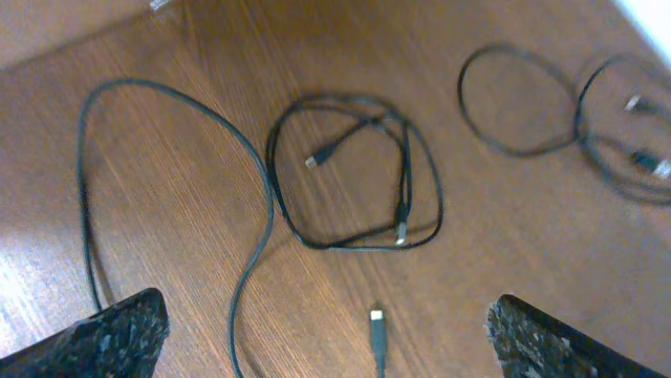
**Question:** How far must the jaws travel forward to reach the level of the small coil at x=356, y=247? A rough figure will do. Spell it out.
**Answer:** one hundred fifty-five millimetres

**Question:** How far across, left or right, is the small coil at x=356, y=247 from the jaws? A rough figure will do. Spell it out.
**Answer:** right seventeen millimetres

